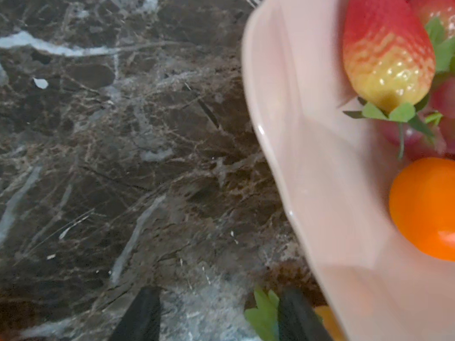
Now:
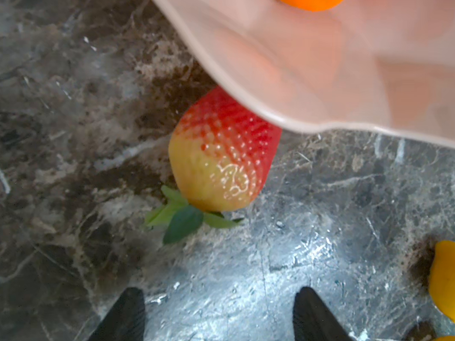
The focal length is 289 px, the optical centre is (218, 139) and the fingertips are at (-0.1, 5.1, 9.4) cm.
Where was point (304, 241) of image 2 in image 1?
out of view
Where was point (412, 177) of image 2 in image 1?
out of view
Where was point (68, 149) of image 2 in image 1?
[198, 330]
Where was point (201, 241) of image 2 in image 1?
out of view
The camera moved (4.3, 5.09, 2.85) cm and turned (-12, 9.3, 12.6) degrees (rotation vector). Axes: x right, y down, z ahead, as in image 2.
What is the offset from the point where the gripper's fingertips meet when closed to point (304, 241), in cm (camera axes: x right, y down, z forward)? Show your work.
In image 1: out of view, so can't triangulate
Depth by eye ~ 14.7 cm
Right of the camera ~ 4.4 cm
Down from the camera ~ 4.9 cm
From the fingertips = (right, down, depth) - fingertips = (4.4, 4.9, 14.7) - (-0.1, 5.1, 9.4) = (4.5, -0.2, 5.3) cm
If I closed now, would that point be between the fingertips? no
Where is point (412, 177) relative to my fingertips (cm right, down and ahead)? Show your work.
In image 1: out of view, so can't triangulate
Depth by eye ~ 17.1 cm
Right of the camera = (x - centre x) * depth / focal length = (412 - 218) * 17.1 / 289 = 11.5 cm
Down from the camera = (y - centre y) * depth / focal length = (177 - 139) * 17.1 / 289 = 2.2 cm
From the fingertips = (right, down, depth) - fingertips = (11.5, 2.2, 17.1) - (-0.1, 5.1, 9.4) = (11.6, -2.9, 7.7) cm
If I closed now, would that point be between the fingertips? no
